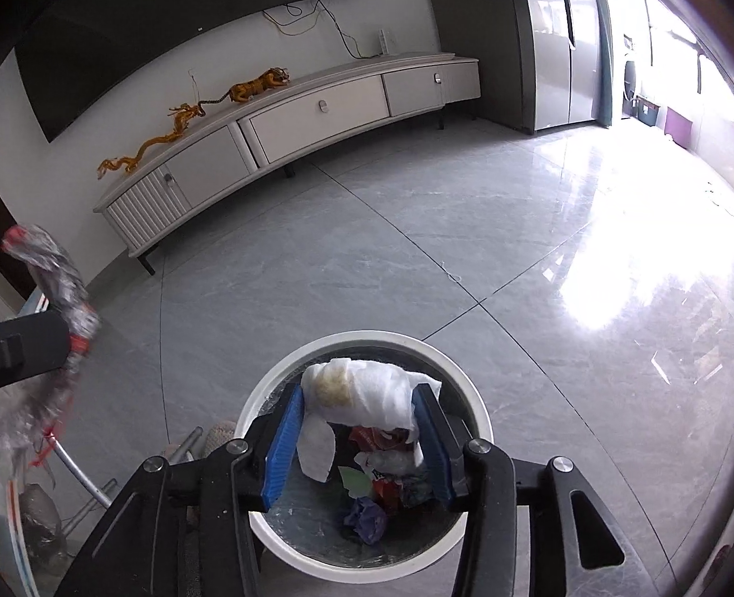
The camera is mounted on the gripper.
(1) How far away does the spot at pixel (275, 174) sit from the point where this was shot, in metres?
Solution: 1.268 m
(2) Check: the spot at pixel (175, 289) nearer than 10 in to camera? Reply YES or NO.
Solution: NO
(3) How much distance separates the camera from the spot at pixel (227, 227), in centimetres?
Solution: 105.2 cm
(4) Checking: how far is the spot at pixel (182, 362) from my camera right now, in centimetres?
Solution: 67.1 cm
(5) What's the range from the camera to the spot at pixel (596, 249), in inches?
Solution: 25.3 in
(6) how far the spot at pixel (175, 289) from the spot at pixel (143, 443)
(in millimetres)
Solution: 557 mm
